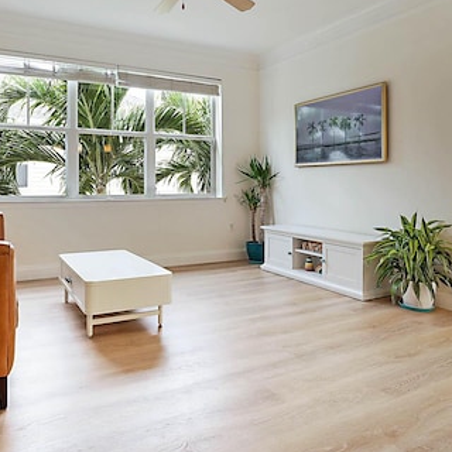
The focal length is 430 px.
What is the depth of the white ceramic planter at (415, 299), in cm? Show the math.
Opposite edges: (401, 298), (435, 298)
Real size ≈ 27.7 cm
Apparent size = 435 - 401 = 34 px
Depth = focal length * real size / apparent size = 430 * 27.7 / 34 = 350.3 cm
